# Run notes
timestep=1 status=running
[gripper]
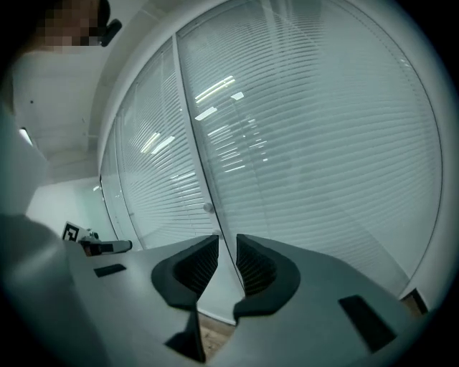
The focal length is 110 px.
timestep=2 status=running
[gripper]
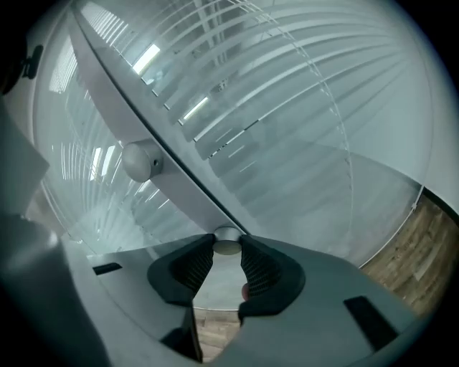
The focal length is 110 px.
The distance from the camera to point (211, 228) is 10.8 cm.
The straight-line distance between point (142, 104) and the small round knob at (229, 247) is 18.0 cm.
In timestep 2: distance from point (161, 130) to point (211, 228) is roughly 11.7 cm
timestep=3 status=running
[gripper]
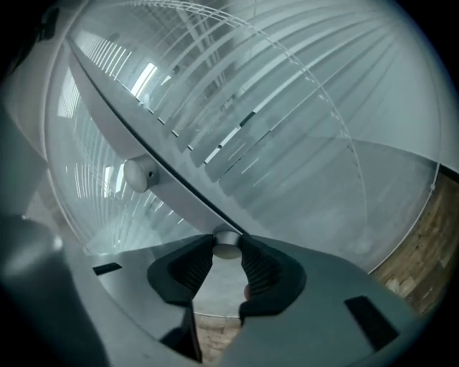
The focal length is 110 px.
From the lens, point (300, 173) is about 7.0 cm away.
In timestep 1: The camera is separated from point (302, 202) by 27.3 cm.
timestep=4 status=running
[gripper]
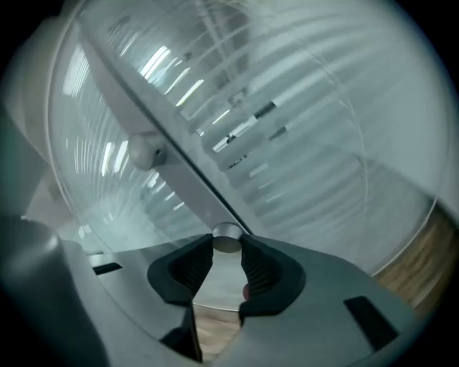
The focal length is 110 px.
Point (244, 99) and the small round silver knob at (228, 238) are 13.0 cm apart.
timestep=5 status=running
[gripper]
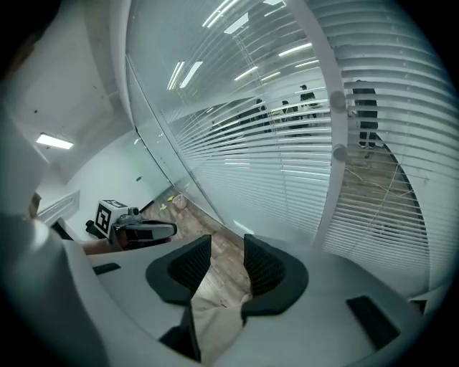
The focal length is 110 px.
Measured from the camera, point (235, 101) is 29.4 cm away.
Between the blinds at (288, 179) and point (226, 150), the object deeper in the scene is point (226, 150).
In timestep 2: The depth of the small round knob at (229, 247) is 10.0 cm.
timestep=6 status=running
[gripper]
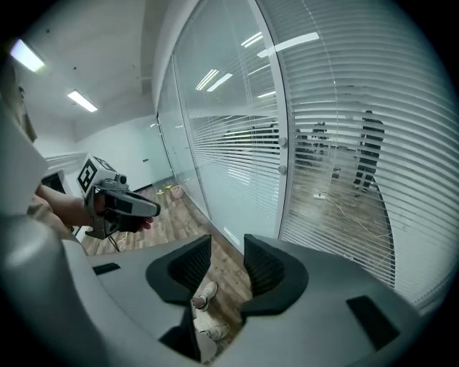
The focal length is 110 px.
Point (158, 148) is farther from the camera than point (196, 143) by 227.7 cm.
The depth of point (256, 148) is 58.1 cm.
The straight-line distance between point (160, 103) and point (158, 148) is 173.8 cm.
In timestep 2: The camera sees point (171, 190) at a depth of 10.1 cm.
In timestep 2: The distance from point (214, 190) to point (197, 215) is 3.1 cm.
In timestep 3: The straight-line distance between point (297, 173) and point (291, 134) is 2.8 cm.
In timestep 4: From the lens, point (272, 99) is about 7.1 cm away.
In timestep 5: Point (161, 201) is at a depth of 318.1 cm.
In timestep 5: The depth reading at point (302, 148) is 24.7 cm.
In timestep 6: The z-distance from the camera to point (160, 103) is 213.1 cm.
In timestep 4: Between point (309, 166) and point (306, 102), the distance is 5.9 cm.
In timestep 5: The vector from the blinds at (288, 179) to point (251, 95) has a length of 28.3 cm.
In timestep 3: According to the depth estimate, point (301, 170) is 6.9 cm from the camera.
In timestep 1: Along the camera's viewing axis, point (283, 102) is 25.8 cm out.
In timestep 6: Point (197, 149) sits 122.3 cm from the camera.
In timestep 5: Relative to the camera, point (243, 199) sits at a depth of 64.2 cm.
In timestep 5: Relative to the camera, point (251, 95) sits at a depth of 24.8 cm.
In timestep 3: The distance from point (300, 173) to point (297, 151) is 1.6 cm.
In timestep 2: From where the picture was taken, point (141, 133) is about 8.3 cm away.
